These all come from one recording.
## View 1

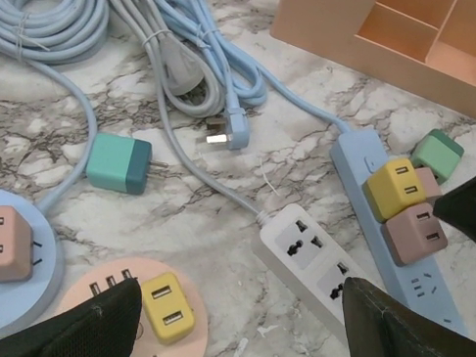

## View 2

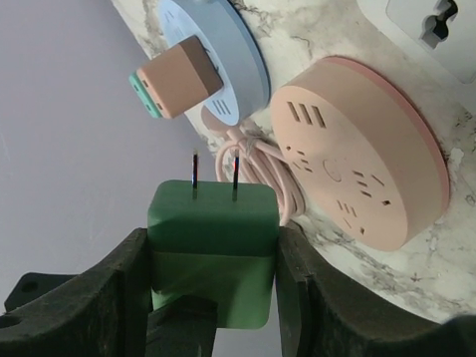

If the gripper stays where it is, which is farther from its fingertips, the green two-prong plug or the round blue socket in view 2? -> The round blue socket.
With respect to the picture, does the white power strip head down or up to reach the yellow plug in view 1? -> Down.
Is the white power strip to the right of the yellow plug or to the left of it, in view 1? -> Right.
